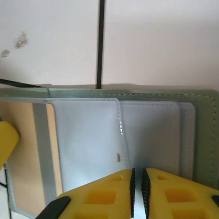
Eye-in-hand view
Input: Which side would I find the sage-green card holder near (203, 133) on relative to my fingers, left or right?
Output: right
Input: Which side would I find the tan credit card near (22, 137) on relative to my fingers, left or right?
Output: left
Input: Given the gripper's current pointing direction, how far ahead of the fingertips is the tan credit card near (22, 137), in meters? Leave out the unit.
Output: 0.040
